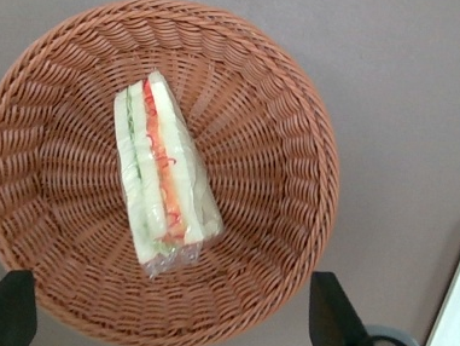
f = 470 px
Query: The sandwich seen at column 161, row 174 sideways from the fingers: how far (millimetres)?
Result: 22 to the left
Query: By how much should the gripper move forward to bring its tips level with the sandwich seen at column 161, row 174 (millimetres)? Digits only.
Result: 168
